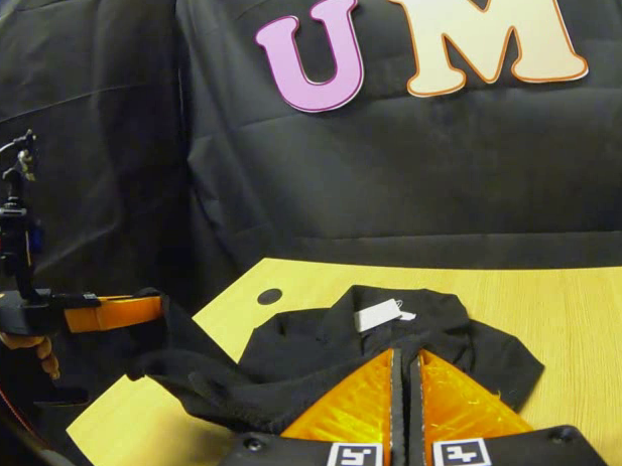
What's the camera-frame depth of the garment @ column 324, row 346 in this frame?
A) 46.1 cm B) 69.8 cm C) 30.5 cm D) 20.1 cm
A
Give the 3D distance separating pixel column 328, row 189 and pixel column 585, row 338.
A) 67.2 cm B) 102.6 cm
A
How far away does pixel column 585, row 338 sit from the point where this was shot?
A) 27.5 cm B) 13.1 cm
A
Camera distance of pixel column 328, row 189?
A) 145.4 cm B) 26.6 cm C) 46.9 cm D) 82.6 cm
D
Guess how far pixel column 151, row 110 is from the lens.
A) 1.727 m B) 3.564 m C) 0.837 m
C
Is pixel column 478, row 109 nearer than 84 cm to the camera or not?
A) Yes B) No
A
